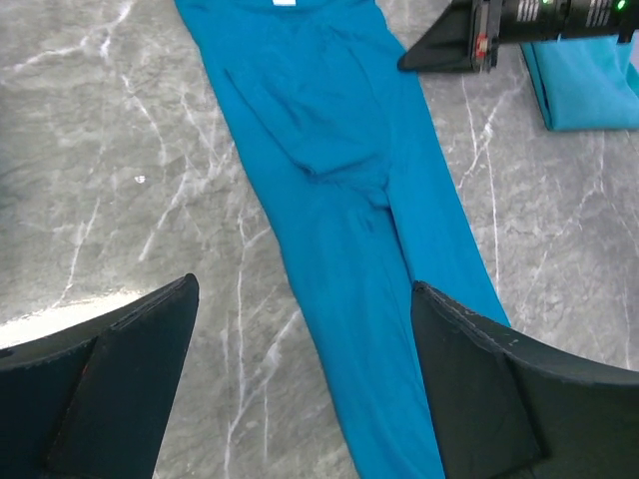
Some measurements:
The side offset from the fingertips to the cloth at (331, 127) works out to 1.6 cm to the right.
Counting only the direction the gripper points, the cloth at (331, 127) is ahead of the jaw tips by 25.1 cm.
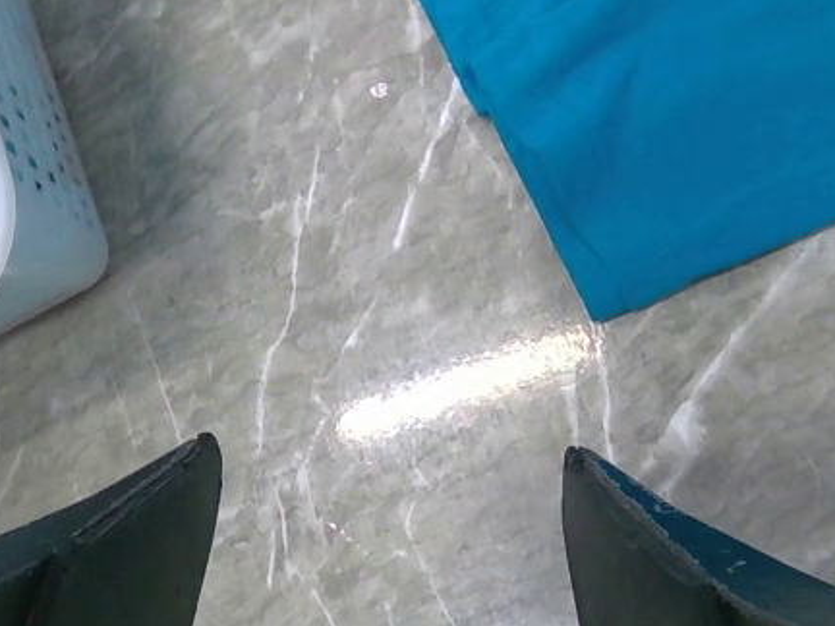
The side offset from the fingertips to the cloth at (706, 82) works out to 10.7 cm to the right.
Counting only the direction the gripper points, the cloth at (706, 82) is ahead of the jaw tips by 17.3 cm.
